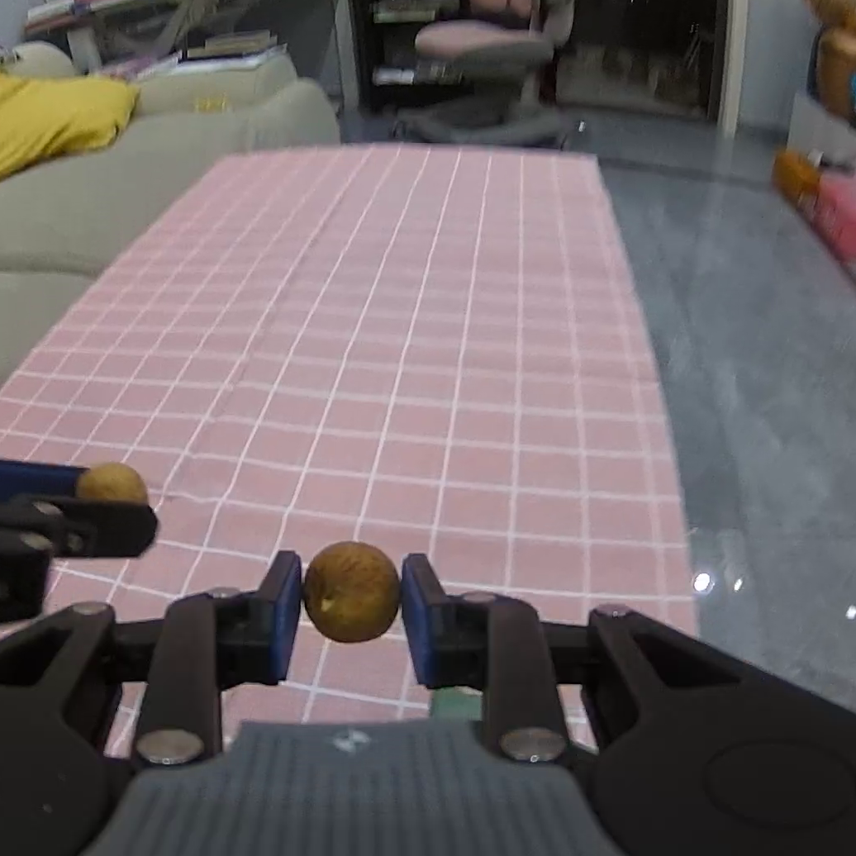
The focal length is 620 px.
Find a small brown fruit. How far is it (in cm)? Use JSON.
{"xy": [349, 590], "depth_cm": 14.0}
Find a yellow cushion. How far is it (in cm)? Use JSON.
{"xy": [10, 124], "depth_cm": 107.2}
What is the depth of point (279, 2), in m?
2.241
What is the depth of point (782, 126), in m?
2.082
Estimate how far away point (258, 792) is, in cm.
4.6
